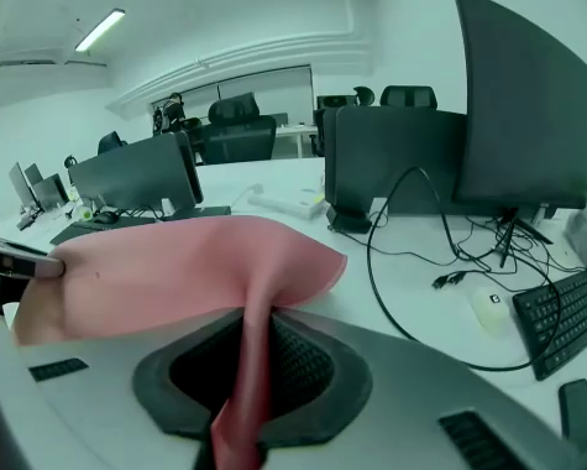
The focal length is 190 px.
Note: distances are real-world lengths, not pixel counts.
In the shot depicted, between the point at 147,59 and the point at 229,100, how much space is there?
3.62 meters

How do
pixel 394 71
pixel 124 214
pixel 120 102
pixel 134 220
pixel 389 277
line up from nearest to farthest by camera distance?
pixel 389 277 < pixel 134 220 < pixel 124 214 < pixel 394 71 < pixel 120 102

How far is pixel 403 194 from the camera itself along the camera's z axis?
40.3 cm

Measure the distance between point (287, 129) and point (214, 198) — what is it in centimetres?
249.9

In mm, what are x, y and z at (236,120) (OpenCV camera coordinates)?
(-329, -694, 970)

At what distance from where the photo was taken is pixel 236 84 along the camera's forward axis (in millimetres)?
2629

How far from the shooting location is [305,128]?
253.2 centimetres

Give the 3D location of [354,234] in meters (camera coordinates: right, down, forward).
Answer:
(0.132, 0.000, 0.409)

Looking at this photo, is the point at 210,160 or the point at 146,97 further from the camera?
the point at 146,97

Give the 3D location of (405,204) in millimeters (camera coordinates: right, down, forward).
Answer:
(266, -65, 416)

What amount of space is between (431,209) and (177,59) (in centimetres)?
420.0

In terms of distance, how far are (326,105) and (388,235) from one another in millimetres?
2219

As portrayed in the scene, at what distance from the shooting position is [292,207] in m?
0.48

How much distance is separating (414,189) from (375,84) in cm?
312.2

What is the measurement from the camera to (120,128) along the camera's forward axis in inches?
106.07

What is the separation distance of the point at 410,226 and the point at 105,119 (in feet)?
16.95

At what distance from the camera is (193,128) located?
2066 millimetres

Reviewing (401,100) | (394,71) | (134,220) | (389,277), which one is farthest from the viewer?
(394,71)

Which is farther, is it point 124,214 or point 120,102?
point 120,102

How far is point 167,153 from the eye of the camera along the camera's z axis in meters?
0.41

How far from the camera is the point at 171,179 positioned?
0.46 metres

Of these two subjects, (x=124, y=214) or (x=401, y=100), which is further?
(x=401, y=100)

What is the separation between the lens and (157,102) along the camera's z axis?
8.925ft
